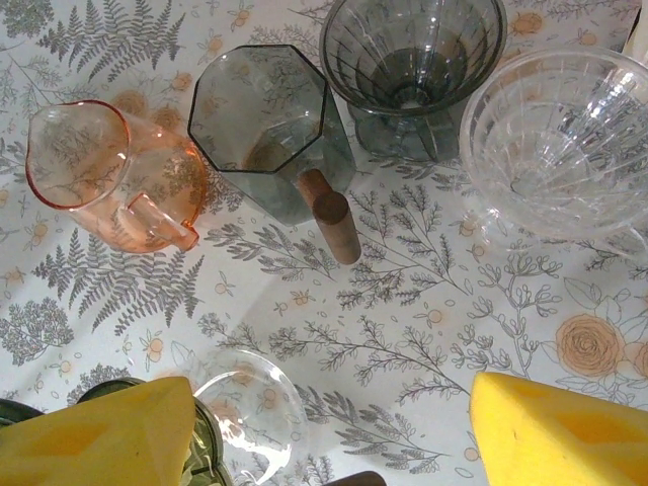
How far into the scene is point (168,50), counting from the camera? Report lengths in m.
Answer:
Looks like 0.358 m.
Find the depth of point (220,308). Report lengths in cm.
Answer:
Close to 30.2 cm.
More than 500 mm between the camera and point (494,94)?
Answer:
nope
